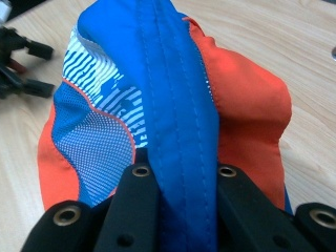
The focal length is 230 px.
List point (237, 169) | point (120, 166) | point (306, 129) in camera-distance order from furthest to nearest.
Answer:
1. point (306, 129)
2. point (120, 166)
3. point (237, 169)

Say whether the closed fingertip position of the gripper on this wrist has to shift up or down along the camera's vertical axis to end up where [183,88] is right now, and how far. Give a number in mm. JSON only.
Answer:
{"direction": "up", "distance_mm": 22}

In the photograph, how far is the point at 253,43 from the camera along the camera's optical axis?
1.157 feet

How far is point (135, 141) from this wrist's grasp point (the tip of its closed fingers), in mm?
15

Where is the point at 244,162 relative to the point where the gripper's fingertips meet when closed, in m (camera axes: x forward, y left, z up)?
(0.013, -0.042, -0.011)

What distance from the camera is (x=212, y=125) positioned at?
81mm

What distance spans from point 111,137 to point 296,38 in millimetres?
341

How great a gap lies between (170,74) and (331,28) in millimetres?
371

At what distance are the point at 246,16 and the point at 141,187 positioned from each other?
1.315ft

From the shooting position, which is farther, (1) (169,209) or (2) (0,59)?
(2) (0,59)

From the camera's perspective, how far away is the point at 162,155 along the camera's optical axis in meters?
0.075

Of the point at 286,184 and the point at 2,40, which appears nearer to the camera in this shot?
the point at 286,184

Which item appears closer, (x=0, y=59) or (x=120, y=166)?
(x=120, y=166)

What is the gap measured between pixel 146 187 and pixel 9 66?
1.334ft

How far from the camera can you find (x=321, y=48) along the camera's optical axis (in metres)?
0.331

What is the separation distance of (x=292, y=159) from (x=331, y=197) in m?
0.046

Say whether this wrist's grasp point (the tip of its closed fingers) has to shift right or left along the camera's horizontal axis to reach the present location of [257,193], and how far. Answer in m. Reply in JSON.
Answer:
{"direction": "right", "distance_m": 0.027}

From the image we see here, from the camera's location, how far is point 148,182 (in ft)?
0.237

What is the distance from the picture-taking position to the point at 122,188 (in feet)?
0.223

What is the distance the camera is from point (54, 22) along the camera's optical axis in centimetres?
45.6

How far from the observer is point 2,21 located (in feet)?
0.910

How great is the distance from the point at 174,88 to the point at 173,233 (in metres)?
0.048

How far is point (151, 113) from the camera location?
8.0 centimetres

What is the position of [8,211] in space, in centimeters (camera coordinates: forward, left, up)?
(24.6, 18.5, -10.0)

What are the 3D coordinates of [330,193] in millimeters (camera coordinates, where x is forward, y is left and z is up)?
(229, -152, -64)

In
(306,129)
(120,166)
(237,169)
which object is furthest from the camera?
(306,129)

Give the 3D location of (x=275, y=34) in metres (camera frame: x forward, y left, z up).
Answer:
(0.358, -0.161, 0.138)
